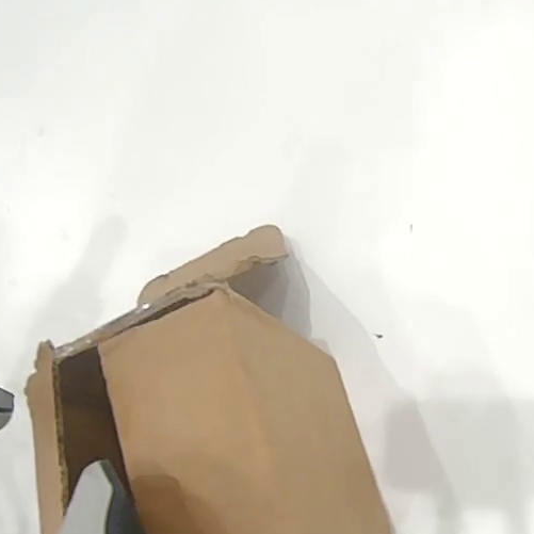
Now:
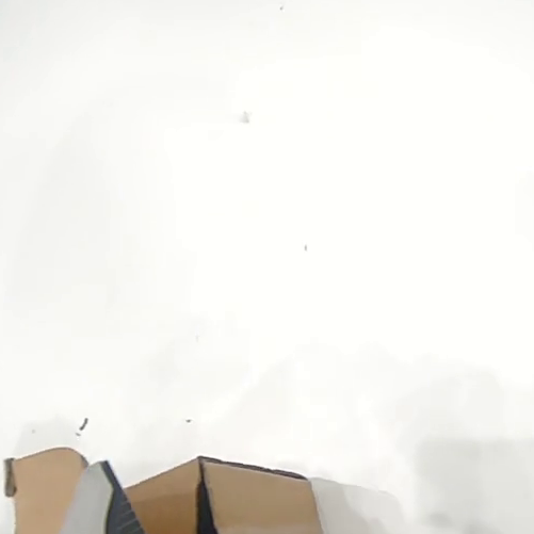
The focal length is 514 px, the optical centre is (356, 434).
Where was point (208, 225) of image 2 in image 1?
[454, 78]
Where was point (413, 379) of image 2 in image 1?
out of view
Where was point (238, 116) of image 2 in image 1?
out of view
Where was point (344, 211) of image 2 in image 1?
out of view
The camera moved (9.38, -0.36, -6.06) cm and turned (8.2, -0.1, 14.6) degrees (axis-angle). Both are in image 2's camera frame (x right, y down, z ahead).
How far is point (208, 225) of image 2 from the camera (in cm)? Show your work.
Same point in image 1: (454, 78)
Lens distortion: too large to triangulate
Depth by eye: about 29.7 cm
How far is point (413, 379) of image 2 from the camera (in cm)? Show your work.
Same point in image 1: out of view, so can't triangulate
Depth by eye: about 23.5 cm
